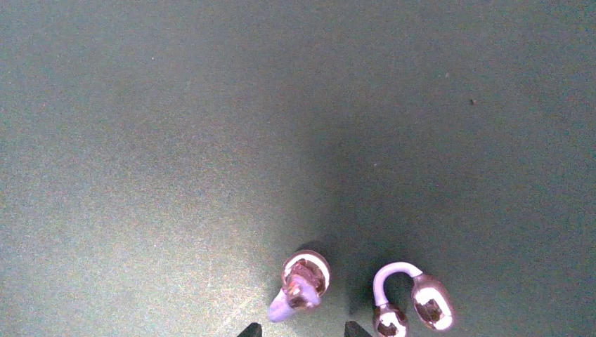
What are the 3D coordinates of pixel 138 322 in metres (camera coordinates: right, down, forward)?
(-0.067, 0.065, 0.129)

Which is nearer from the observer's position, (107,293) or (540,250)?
(540,250)

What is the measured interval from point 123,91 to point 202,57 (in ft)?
0.124

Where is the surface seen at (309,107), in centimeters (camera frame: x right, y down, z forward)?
(0.6, -2.4, 11.8)

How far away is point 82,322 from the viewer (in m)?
0.132

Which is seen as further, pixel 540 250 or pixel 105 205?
pixel 105 205

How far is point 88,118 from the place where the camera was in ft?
0.430

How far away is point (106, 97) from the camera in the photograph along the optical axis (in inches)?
5.11

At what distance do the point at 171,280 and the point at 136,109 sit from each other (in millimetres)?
74

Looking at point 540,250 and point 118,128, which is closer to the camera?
point 540,250

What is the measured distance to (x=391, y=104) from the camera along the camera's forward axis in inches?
4.49

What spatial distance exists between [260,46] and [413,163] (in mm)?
75

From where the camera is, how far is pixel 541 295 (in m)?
0.108

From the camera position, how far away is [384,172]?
0.115 m

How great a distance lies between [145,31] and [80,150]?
5.9 centimetres

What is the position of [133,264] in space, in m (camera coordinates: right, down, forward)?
(-0.068, 0.040, 0.129)

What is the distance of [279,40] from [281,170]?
0.051 meters

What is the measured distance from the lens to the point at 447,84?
0.111 meters

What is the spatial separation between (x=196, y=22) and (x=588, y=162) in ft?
0.510

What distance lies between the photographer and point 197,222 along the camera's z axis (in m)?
0.125

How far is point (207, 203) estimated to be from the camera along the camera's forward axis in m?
0.124
